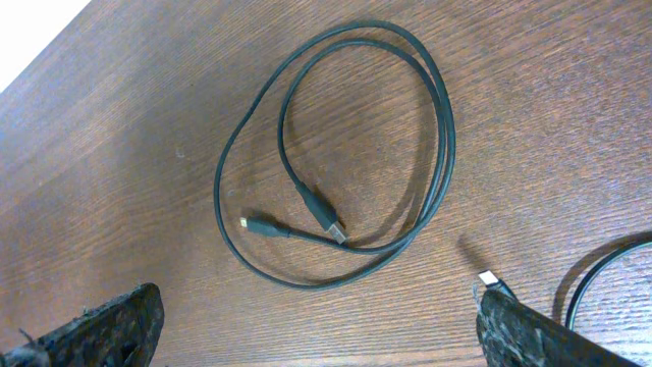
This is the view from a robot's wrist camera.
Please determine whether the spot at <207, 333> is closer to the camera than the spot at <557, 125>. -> no
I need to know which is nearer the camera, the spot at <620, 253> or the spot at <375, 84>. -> the spot at <620, 253>
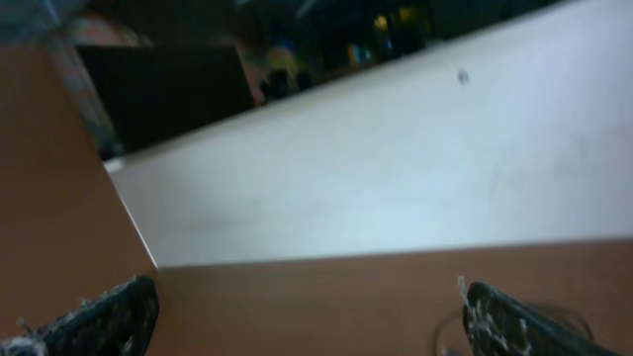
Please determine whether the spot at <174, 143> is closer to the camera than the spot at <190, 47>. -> yes
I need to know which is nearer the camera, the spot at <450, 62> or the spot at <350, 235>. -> the spot at <450, 62>
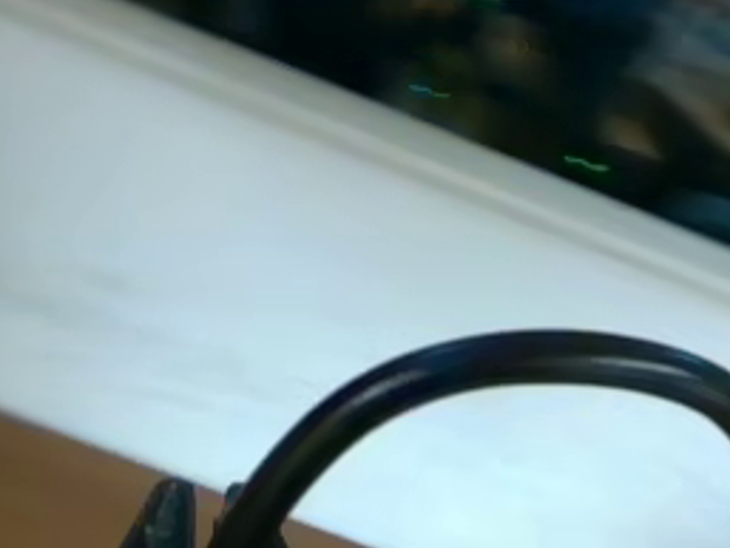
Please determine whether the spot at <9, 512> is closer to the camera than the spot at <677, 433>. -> yes
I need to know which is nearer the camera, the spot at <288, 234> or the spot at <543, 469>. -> the spot at <288, 234>
